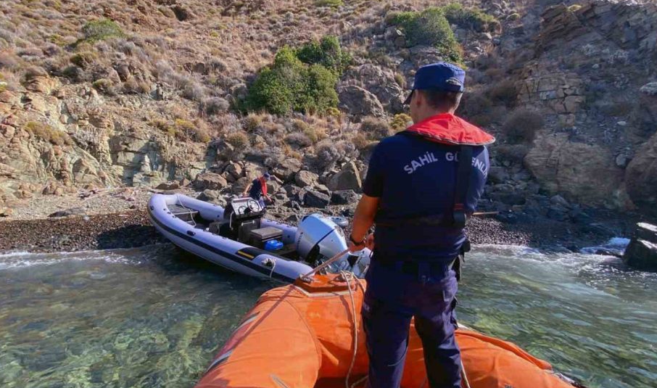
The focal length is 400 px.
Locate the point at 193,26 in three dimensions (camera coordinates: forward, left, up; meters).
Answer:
(25.85, 9.04, 11.20)

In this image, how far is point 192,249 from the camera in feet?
22.9

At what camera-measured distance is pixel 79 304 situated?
17.3 feet

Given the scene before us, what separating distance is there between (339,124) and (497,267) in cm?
1164

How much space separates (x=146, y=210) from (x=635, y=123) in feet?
49.0

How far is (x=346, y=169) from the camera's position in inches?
505

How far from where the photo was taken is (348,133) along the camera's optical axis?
16.9 m

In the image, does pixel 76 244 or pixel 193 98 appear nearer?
pixel 76 244

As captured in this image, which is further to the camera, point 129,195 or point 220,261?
point 129,195

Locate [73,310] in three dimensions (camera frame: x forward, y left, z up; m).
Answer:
(5.09, 3.45, -1.58)

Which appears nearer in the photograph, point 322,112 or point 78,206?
point 78,206

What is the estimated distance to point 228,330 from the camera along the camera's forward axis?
4.82 meters

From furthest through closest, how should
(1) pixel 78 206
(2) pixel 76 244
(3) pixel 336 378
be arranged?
(1) pixel 78 206 > (2) pixel 76 244 > (3) pixel 336 378

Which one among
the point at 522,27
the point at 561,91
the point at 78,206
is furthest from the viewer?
the point at 522,27

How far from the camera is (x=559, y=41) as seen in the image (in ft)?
60.0

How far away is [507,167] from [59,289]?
1313 centimetres

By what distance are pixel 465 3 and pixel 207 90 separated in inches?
787

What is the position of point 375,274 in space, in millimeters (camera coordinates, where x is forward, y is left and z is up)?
(2020, -235, -407)

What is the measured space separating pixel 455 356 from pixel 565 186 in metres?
12.2

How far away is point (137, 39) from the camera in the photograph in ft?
63.2

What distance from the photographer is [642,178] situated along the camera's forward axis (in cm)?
1132

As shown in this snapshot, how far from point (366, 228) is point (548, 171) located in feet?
42.0

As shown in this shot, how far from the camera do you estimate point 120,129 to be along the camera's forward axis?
533 inches
